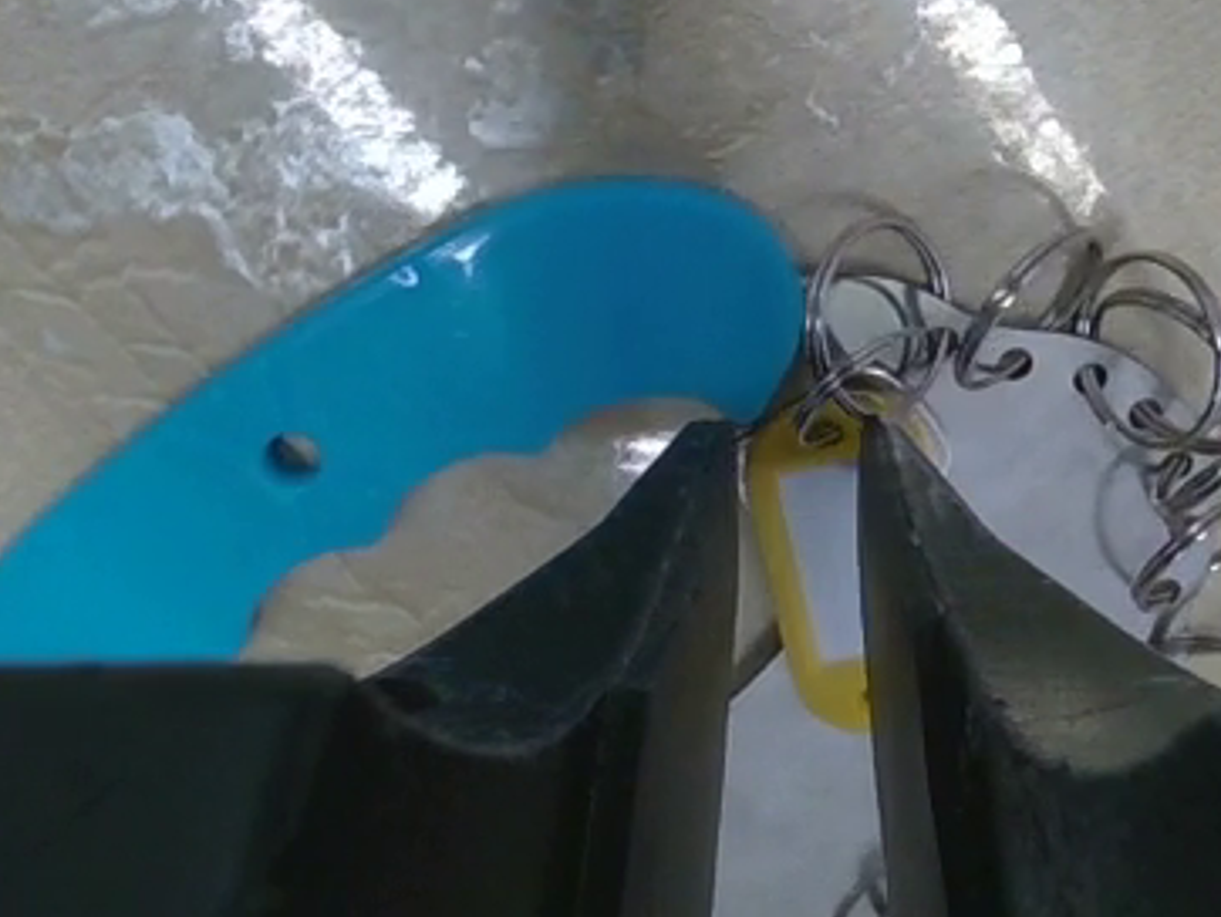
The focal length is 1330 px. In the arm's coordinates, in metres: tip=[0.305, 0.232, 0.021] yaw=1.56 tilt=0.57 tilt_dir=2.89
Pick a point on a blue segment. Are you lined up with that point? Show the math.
Blue segment: pixel (571, 301)
Going straight down, the gripper lands at: (784, 422)
Gap right in the picture ≈ -0.023 m
Gap up in the picture ≈ 0.017 m
Picture right, in the arm's axes = (cos(yaw), sin(yaw)) = (cos(1.56), sin(1.56)) = (0.011, 1.000)
Picture up, in the arm's axes = (-sin(yaw), cos(yaw)) = (-1.000, 0.011)
Move = gap right * picture right + gap up * picture up = -0.023 * (0.011, 1.000) + 0.017 * (-1.000, 0.011) = (-0.017, -0.023) m
Goal = tip + move = (0.305, 0.232) + (-0.017, -0.023) = (0.288, 0.209) m
Length of the move = sqrt((-0.017)^2 + (-0.023)^2) = 0.029 m
Lined up (within 0.02 m)? 0.029 >= 0.02, so no
